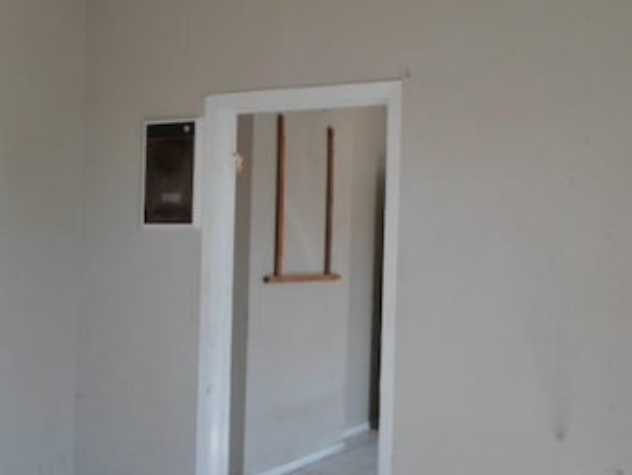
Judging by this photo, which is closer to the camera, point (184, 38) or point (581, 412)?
point (581, 412)

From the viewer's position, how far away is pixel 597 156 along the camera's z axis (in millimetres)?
2718

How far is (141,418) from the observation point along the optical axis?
3593 mm

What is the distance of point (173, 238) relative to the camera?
3561 mm

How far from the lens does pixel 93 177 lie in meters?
3.78

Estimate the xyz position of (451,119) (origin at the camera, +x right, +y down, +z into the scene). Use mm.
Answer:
(482, -417, 2974)

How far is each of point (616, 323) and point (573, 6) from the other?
3.47ft

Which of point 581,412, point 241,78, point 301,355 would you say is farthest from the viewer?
point 301,355

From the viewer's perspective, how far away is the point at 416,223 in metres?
3.02

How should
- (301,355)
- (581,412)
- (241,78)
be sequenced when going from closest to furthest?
(581,412) < (241,78) < (301,355)

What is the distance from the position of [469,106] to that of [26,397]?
219 cm

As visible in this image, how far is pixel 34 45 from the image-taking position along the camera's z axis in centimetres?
361

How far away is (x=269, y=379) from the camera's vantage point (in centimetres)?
468

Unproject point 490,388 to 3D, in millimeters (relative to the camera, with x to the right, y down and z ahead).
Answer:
(603, 523, 2855)

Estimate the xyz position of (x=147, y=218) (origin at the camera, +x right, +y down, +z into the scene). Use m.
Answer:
(-0.72, -0.08, 3.63)

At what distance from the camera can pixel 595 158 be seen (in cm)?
272

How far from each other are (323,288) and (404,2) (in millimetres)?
2420

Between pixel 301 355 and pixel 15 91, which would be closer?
pixel 15 91

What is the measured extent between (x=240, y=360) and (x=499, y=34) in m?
2.35

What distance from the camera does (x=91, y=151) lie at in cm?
379

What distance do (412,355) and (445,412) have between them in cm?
24

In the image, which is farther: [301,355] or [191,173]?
[301,355]

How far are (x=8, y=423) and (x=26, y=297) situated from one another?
53 cm
